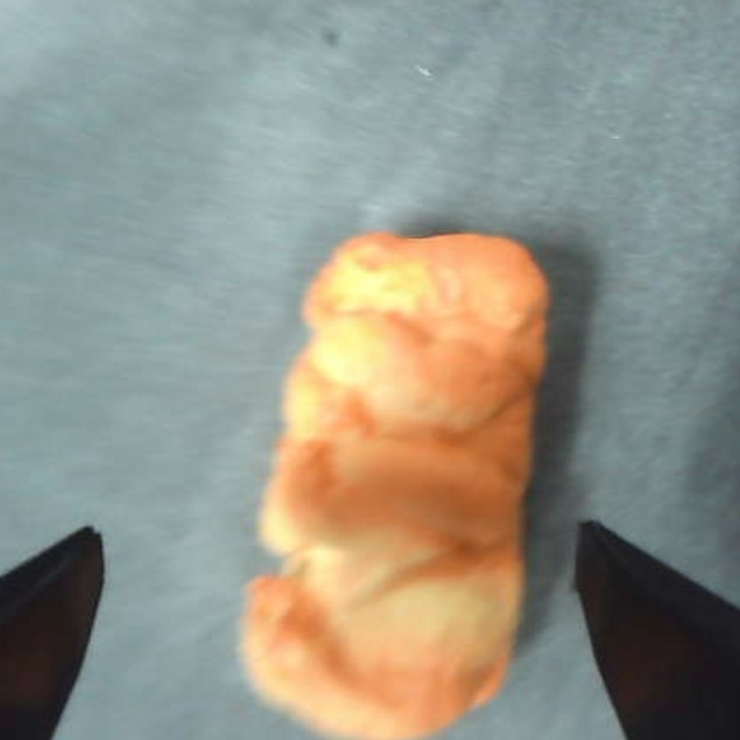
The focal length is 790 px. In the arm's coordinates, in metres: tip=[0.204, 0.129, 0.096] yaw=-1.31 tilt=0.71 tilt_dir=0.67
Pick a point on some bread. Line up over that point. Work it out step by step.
Bread: pixel (402, 477)
Where the gripper would land: (404, 557)
Error right in the image ~ -0.001 m
Error up in the image ~ 0.017 m
Image right, in the arm's axes = (cos(yaw), sin(yaw)) = (cos(-1.31), sin(-1.31)) = (0.258, -0.966)
Image up, in the arm's axes = (-sin(yaw), cos(yaw)) = (0.966, 0.258)
Move = error right * image right + error up * image up = -0.001 * (0.258, -0.966) + 0.017 * (0.966, 0.258) = (0.016, 0.005) m
New position = tip + move = (0.204, 0.129) + (0.016, 0.005) = (0.220, 0.134) m
Length of the move = sqrt(0.016**2 + 0.005**2) = 0.017 m
Lined up to begin with (within 0.02 m)? 0.017 < 0.02, so yes
